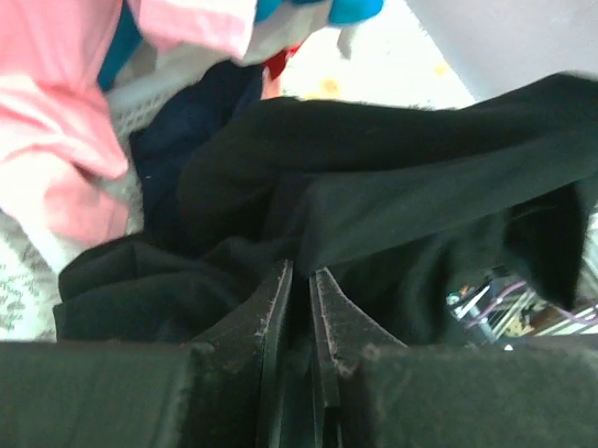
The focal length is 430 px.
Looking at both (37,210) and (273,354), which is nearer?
(273,354)

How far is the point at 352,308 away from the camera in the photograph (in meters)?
0.101

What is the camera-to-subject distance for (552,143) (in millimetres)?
149

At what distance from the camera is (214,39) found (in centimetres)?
22.2

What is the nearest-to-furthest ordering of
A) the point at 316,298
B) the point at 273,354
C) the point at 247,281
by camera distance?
the point at 273,354 < the point at 316,298 < the point at 247,281

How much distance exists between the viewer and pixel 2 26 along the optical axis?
0.296 m

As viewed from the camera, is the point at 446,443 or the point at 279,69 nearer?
the point at 446,443

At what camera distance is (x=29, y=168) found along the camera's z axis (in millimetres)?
325

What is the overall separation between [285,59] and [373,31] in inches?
14.04

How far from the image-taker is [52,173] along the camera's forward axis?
0.335m

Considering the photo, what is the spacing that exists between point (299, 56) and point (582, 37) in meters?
0.427

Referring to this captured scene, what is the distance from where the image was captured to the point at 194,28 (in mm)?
221

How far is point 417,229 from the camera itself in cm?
14.8

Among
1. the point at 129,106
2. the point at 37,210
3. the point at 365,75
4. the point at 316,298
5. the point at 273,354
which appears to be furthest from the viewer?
the point at 365,75

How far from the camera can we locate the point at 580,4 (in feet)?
1.985

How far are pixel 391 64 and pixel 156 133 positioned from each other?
41.7cm

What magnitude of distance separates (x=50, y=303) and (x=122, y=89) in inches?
8.45

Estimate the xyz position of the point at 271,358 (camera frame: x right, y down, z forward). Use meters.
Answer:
(-0.005, 0.026, 0.084)

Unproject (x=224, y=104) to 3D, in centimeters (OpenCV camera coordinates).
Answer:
(-7.7, -12.4, 44.2)

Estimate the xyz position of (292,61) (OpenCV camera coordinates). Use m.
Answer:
(-0.009, -0.232, 0.604)

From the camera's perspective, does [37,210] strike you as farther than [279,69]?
No

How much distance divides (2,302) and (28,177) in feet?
0.484

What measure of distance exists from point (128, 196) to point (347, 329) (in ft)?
1.385
